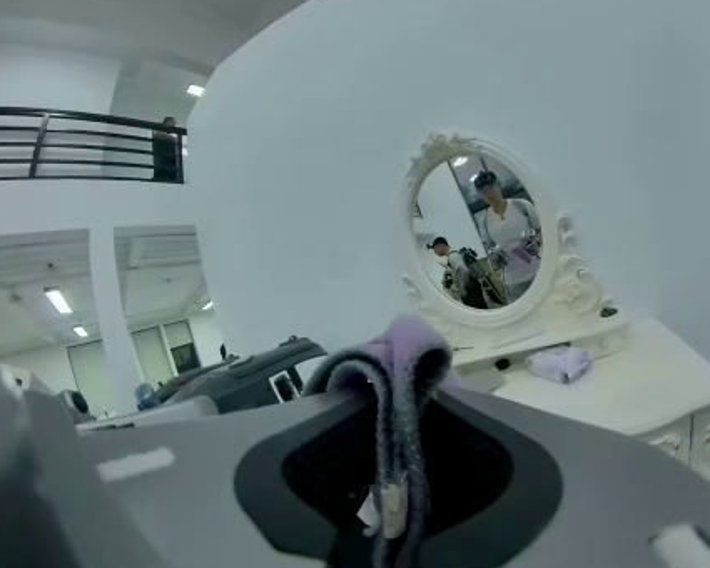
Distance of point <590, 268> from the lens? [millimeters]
approximately 566 mm
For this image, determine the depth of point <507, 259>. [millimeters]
approximately 772 mm
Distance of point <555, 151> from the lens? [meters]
approximately 0.570 m
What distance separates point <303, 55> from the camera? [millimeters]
approximately 1180 mm
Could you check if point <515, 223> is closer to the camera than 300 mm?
no
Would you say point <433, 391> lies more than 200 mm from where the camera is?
no
